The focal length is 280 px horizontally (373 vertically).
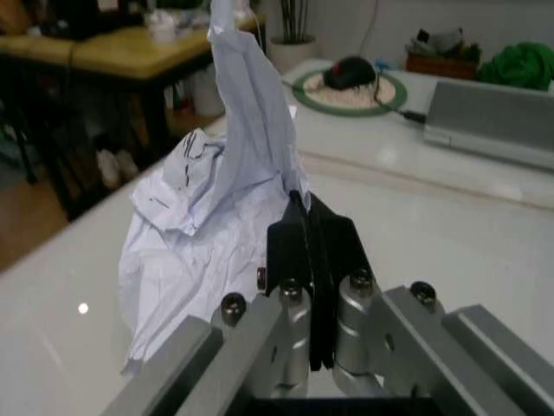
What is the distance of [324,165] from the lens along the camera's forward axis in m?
0.366

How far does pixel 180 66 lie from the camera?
95.0 centimetres

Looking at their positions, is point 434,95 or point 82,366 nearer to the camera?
point 82,366

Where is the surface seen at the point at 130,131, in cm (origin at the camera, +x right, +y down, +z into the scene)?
(-93.4, -38.4, 180.2)

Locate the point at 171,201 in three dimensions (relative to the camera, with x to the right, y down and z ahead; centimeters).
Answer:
(-7.1, -0.5, 19.2)

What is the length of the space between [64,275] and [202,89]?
2.345 m

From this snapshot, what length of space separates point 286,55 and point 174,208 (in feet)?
6.502

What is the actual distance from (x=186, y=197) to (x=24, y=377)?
0.493 ft

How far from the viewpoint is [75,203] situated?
1579 mm

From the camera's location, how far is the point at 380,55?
2.079 meters

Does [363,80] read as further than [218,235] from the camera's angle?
Yes

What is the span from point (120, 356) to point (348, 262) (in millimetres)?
185

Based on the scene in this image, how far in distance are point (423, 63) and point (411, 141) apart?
160.6 centimetres

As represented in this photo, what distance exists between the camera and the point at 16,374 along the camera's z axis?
0.648 ft

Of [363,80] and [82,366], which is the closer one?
[82,366]

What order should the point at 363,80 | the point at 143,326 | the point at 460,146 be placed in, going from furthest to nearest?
1. the point at 363,80
2. the point at 460,146
3. the point at 143,326

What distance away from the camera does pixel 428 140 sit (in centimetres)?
39.3

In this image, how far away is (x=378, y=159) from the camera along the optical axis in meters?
0.369

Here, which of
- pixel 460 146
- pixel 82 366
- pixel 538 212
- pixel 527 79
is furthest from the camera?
pixel 527 79

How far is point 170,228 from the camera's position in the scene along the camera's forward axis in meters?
0.182

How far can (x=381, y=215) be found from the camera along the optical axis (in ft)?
0.966

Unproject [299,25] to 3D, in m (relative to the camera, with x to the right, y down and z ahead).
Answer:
(0.188, -1.075, 2.166)

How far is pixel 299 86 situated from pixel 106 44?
90.5 cm
